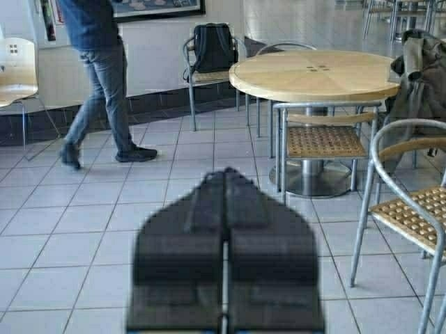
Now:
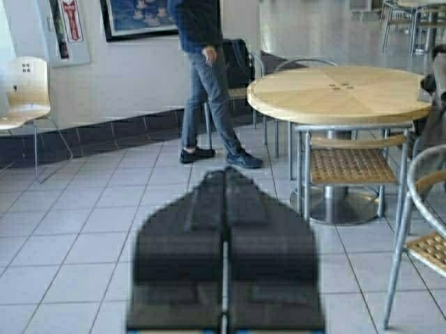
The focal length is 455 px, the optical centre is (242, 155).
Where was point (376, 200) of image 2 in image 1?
[350, 176]
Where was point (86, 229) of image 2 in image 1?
[74, 203]
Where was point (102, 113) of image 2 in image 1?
[89, 94]
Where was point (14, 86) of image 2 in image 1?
[2, 66]
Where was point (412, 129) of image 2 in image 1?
[382, 107]
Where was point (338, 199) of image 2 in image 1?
[315, 175]
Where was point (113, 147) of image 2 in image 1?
[99, 127]
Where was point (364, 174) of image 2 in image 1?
[336, 149]
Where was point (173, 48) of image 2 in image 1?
[159, 31]
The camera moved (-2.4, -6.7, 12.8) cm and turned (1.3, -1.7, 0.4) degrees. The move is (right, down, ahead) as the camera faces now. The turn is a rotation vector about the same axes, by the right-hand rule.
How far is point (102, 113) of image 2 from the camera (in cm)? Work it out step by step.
Same point in image 1: (89, 94)
Lens distortion: small
With the camera's turn undone = (89, 94) rotated by (-1.3, 1.7, -0.4) degrees = (104, 106)
Parallax in y = 106 − 113 = -7 px, too small to triangulate
Estimated depth ≈ 326.9 cm
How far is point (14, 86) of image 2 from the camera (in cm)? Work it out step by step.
Same point in image 1: (2, 66)
Lens distortion: small
With the camera's turn undone = (2, 66) rotated by (-1.3, 1.7, -0.4) degrees = (19, 80)
Parallax in y = 80 − 86 = -6 px, too small to triangulate
Estimated depth ≈ 296.5 cm
